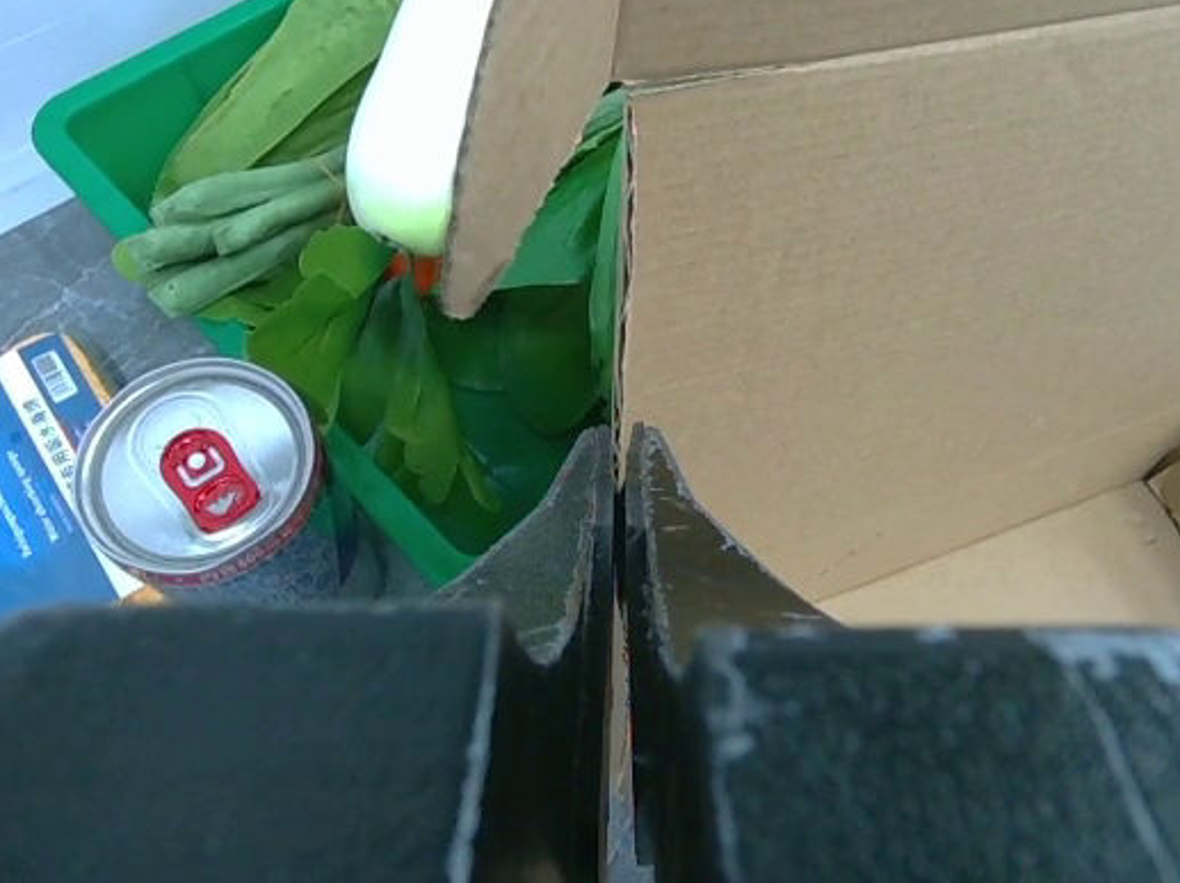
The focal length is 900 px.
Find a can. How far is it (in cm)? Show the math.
Position in the image: (201, 462)
Endpoints: (76, 480), (327, 480)
Apparent size = 327 − 76 = 251 px
True size ≈ 5.4 cm
Distance = focal length × true size ÷ apparent size = 900 × 5.4 ÷ 251 = 19.4 cm
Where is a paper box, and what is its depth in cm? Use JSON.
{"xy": [982, 62], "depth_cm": 14.2}
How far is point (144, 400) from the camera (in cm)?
20.6
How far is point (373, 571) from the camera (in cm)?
30.4
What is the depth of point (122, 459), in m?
0.20
